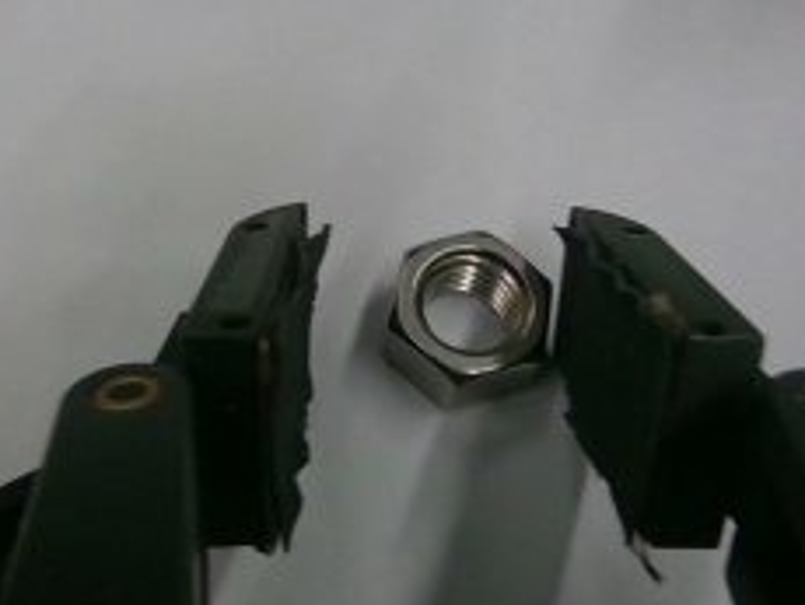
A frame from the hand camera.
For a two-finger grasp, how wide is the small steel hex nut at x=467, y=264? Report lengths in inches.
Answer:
~0.8 inches.
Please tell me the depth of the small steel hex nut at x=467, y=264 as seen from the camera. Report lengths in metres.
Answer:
~0.107 metres.
